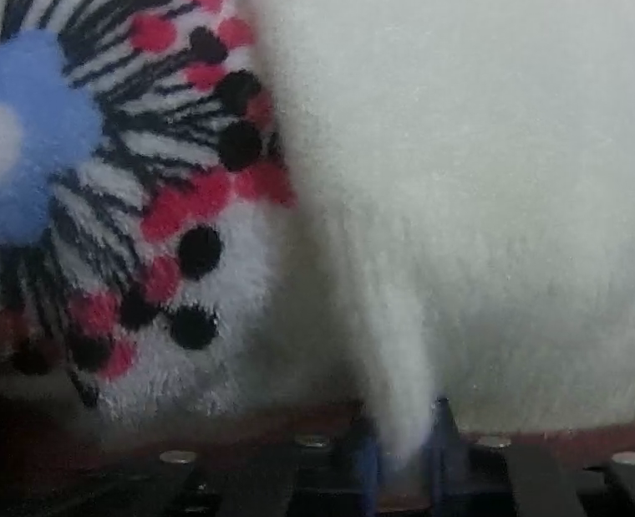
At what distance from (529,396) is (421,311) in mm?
49

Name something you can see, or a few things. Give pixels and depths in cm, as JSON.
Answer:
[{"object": "white fleece garment", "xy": [477, 130], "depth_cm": 15.5}]

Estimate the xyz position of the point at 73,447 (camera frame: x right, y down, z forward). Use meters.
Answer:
(-0.066, 0.050, 0.153)

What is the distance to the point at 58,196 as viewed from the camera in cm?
11.6

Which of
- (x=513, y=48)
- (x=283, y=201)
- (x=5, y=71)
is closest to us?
(x=5, y=71)

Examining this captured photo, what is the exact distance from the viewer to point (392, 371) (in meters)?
0.125

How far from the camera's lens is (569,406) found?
16.8cm

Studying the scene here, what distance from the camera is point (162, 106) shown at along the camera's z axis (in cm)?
12.4

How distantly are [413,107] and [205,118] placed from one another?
0.165 ft

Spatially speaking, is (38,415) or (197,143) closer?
(197,143)

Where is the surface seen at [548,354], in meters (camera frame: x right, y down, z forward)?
(0.061, 0.026, 0.157)

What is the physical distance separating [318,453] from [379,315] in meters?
0.034

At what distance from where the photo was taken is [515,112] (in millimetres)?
167

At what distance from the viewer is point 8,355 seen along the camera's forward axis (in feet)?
0.432

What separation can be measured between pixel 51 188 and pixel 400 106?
0.263 ft

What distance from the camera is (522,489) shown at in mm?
83

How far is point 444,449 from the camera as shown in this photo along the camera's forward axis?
0.357 ft

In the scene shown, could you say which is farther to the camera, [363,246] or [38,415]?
[38,415]
